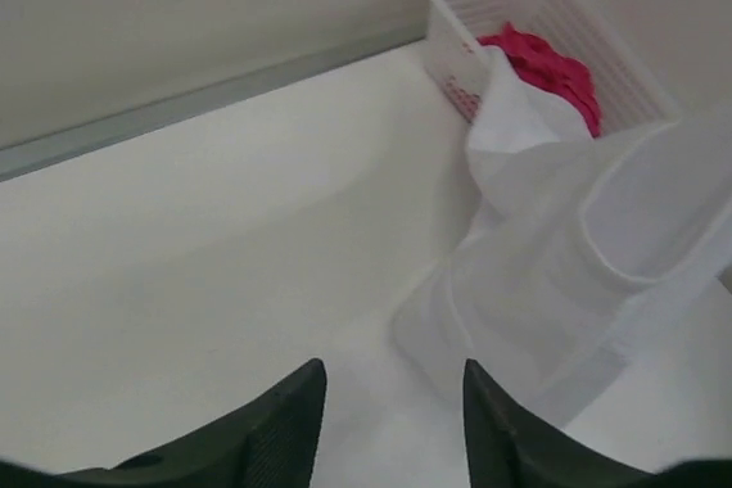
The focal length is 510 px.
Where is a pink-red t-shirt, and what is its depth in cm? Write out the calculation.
Position in the image: (545, 64)
Endpoints: (501, 30), (600, 110)
Size in the image = √((600 − 501)² + (110 − 30)²) = 127 px
Real size ≈ 18.1 cm
Depth = focal length × real size / size in the image = 510 × 18.1 / 127 = 72.7 cm
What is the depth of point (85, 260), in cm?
41.1
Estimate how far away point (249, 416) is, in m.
0.099
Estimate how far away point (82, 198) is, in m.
0.430
